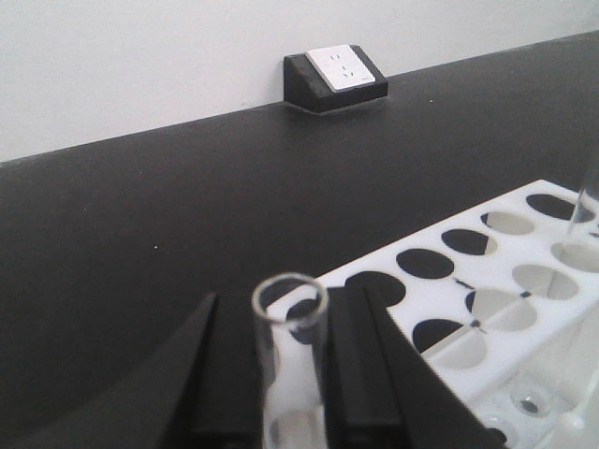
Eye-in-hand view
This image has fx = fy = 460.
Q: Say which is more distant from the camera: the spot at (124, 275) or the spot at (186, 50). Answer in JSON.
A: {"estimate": "spot at (186, 50)"}
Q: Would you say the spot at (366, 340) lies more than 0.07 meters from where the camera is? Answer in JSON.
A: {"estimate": true}
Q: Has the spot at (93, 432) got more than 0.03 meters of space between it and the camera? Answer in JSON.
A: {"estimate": true}
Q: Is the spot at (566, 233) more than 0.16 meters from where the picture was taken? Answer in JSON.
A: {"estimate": true}
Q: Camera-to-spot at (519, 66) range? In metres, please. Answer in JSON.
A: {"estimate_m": 0.910}
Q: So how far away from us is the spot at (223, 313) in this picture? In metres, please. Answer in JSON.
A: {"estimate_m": 0.105}
